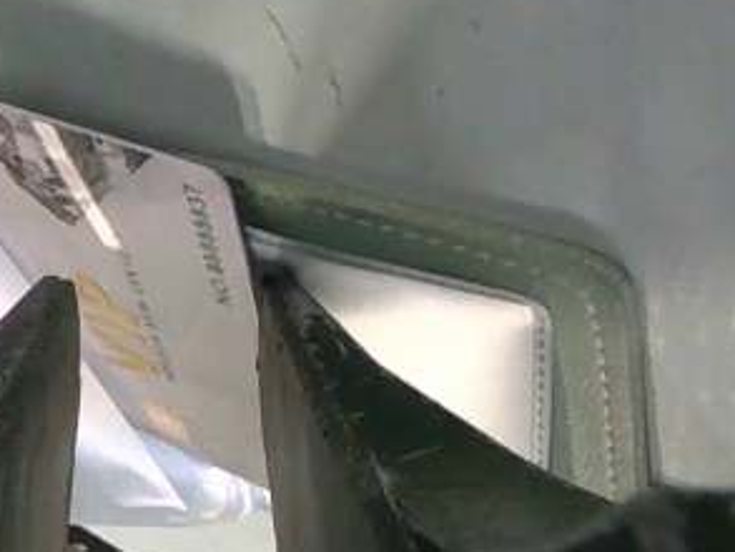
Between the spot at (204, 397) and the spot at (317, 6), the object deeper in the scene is the spot at (204, 397).
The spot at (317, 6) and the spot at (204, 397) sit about 8.2 centimetres from each other.
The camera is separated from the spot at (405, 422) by 9.6 centimetres.
